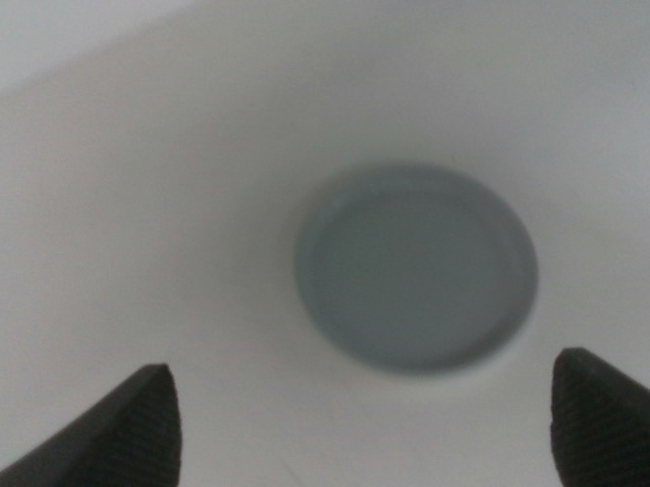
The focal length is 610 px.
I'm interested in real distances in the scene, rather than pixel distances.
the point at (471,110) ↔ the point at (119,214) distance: 333 mm
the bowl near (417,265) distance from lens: 467 mm
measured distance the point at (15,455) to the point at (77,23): 400 mm
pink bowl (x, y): not visible
